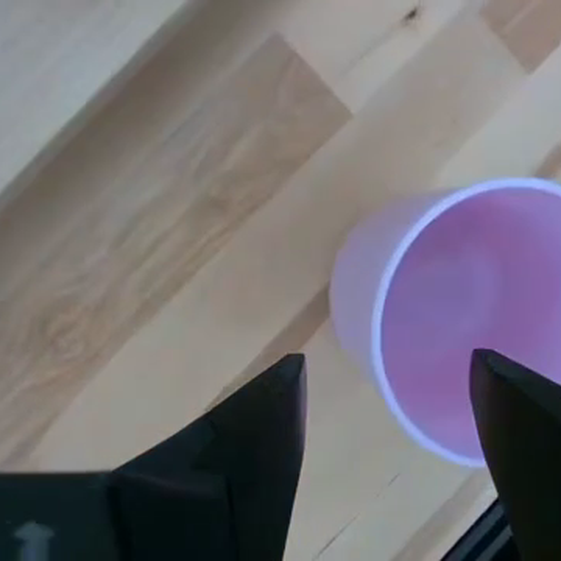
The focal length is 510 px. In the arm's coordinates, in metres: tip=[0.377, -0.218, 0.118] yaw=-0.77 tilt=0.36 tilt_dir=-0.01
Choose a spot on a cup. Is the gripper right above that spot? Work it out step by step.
Cup: pixel (493, 265)
Spot straight below the gripper: (293, 300)
Gap right in the image ≈ 0.085 m
Gap up in the image ≈ 0.016 m
Image right, in the arm's axes = (cos(yaw), sin(yaw)) = (cos(-0.77), sin(-0.77)) = (0.718, -0.696)
Image up, in the arm's axes = (-sin(yaw), cos(yaw)) = (0.696, 0.718)
Move = gap right × image right + gap up × image up = 0.085 × (0.718, -0.696) + 0.016 × (0.696, 0.718) = (0.072, -0.048) m
New position = tip + move = (0.377, -0.218) + (0.072, -0.048) = (0.449, -0.266) m
Length of the move = √(0.072² + (-0.048)²) = 0.087 m
Lined up (within 0.02 m)? 0.087 ≥ 0.02, so no
